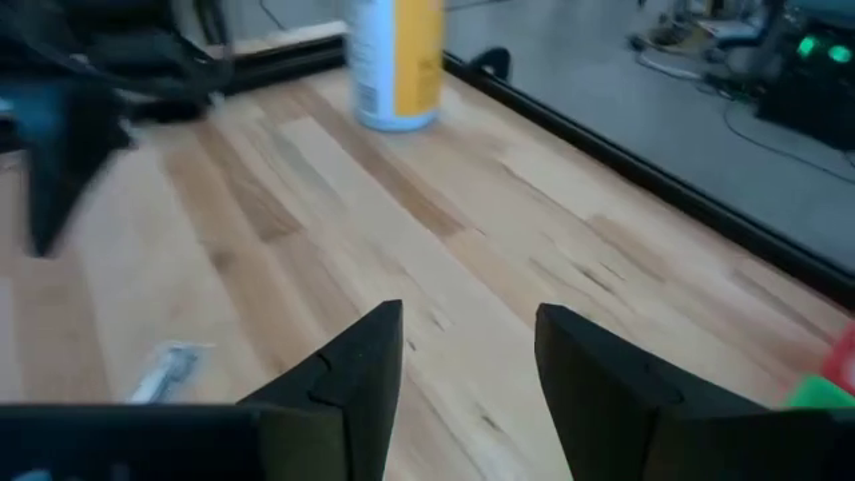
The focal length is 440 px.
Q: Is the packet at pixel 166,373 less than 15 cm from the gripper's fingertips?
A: No
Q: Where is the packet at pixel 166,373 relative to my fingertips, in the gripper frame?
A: Left: 18.8 cm, then down: 13.0 cm, then forward: 14.7 cm
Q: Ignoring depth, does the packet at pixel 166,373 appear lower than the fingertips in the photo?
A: Yes
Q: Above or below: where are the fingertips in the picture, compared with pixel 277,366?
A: Above
